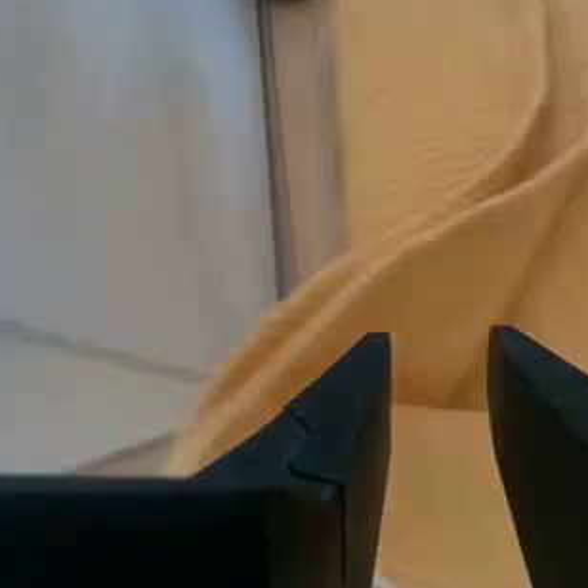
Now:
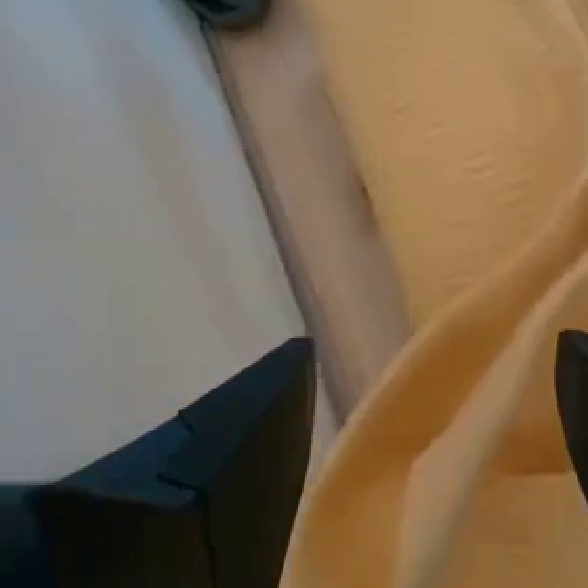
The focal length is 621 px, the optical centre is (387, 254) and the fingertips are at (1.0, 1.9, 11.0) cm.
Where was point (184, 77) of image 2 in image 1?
[221, 35]
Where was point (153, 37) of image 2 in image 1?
out of view
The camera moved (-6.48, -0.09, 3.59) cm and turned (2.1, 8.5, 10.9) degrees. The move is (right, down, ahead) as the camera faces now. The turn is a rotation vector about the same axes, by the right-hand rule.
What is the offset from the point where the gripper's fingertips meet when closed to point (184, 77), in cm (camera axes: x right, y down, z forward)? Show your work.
Match in image 1: (221, 35)
Lens distortion: small
With the camera's turn undone = (221, 35) rotated by (-2.1, -8.5, -10.9) degrees = (81, 94)
Parallax in x = 81 - 184 = -103 px
Pixels from centre = 81 - 387 = -306 px
Depth = (focal length × move right - pixels from centre × move ahead) / parallax = (621 × (-6.48) - (-306) × 3.59) / (-103) = (-4024.08 - (-1098.54)) / (-103) = -2925.54 / (-103) = 28.4 cm
Right of the camera = (x - centre x) × depth / focal length = (184 - 387) × 28.4 / 621 = -9.3 cm
Down from the camera = (y - centre y) × depth / focal length = (77 - 254) × 28.4 / 621 = -8.1 cm
Offset = (right, down, depth) - fingertips = (-9.3, -8.1, 28.4) - (1.0, 1.9, 11.0) = (-10.3, -10.0, 17.4) cm
Is that point where the fingertips would close? no
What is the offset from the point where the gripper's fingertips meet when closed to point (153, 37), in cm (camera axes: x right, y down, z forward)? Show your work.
Match in image 1: out of view, so can't triangulate
Depth by eye ≈ 28.2 cm
Right of the camera = (x - centre x) × depth / focal length = (153 - 387) × 28.2 / 621 = -10.6 cm
Down from the camera = (y - centre y) × depth / focal length = (37 - 254) × 28.2 / 621 = -9.9 cm
Offset = (right, down, depth) - fingertips = (-10.6, -9.9, 28.2) - (1.0, 1.9, 11.0) = (-11.6, -11.8, 17.2) cm
Is that point where the fingertips would close? no
